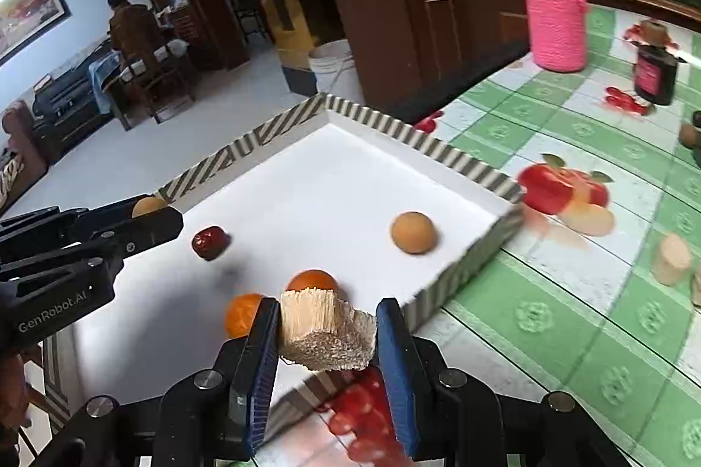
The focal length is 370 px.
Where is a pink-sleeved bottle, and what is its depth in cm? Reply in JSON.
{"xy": [554, 25], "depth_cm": 32.1}
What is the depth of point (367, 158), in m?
0.313
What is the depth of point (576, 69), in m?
0.349
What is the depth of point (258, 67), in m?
3.166
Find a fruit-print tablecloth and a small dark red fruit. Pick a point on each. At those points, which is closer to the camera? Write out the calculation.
Fruit-print tablecloth: pixel (586, 389), depth: about 13.9 cm
Small dark red fruit: pixel (208, 242), depth: about 26.8 cm
Compare the depths: 13.9 < 26.8
Closer to the camera: fruit-print tablecloth
